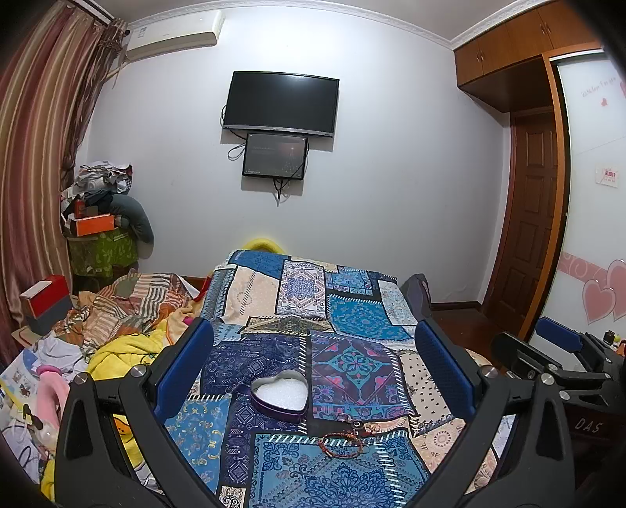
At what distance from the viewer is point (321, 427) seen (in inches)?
12.10

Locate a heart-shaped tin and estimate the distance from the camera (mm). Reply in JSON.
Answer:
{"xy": [281, 395], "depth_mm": 344}

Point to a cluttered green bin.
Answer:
(102, 250)

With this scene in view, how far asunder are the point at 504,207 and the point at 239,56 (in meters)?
2.624

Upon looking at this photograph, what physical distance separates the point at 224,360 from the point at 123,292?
858 mm

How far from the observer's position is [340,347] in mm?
500

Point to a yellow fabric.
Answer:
(117, 351)

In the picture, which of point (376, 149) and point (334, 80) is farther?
point (376, 149)

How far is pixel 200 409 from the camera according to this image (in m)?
0.328

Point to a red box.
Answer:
(45, 299)

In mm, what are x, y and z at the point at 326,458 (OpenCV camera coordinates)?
(17, 291, 244)

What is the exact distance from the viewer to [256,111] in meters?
1.342

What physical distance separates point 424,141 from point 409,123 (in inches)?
7.15

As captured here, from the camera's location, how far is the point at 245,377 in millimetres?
377

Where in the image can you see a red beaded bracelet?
(341,444)

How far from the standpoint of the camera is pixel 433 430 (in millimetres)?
286

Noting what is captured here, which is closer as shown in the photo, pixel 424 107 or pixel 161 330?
pixel 161 330

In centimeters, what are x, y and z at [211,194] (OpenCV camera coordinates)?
(-71.1, -40.0, 152.1)

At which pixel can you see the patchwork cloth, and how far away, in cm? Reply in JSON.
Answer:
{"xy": [344, 312], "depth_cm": 81.5}

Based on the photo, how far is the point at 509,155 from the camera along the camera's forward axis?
161.2 cm

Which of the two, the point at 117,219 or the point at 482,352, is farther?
the point at 482,352

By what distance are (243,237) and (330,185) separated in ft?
2.320

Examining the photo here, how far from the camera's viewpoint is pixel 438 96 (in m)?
1.480
